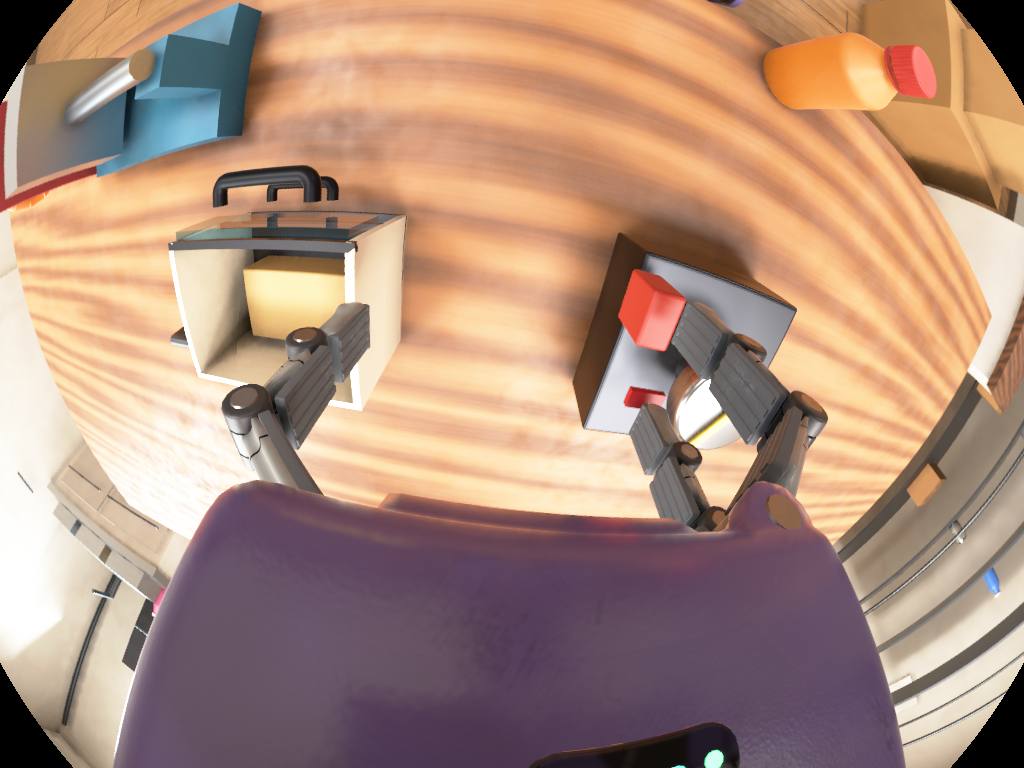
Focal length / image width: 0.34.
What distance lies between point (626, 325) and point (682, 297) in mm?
35

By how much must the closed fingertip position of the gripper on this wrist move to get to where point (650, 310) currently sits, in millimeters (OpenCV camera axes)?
(60, -19, 4)

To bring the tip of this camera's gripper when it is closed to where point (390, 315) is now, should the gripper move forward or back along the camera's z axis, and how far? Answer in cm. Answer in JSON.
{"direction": "forward", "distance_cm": 8.3}

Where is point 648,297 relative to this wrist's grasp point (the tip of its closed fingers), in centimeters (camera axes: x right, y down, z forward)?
(6.0, -2.5, 0.5)

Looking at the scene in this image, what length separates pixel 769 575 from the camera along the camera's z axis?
29 mm

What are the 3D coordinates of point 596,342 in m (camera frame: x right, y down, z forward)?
(0.060, -0.029, 0.242)

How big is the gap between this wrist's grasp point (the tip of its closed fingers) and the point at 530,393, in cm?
15.7

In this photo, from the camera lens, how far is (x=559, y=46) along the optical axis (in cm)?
14.7

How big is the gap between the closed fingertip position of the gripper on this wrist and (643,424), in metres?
0.069

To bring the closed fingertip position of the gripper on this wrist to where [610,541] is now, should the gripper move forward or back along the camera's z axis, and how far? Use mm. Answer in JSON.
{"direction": "back", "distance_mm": 113}

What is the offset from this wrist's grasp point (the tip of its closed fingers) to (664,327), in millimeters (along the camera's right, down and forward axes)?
(69, -12, 8)

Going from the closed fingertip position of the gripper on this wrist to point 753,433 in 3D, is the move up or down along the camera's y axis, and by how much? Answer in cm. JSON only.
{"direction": "down", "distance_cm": 3.0}

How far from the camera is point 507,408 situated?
0.311 meters

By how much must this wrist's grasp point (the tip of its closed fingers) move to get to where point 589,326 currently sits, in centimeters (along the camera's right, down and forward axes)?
(5.7, -2.9, 11.8)

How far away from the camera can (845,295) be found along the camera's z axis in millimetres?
231

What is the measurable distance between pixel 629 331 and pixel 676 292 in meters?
0.032

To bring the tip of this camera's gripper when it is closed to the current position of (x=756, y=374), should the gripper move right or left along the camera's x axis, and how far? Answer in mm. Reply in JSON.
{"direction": "right", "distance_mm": 71}

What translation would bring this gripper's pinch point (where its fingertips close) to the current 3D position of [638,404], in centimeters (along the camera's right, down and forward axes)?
(6.1, 2.6, 2.5)

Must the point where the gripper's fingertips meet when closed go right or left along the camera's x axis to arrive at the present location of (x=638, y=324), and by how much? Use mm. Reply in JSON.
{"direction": "right", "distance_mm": 57}

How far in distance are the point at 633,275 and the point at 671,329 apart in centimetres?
3.7
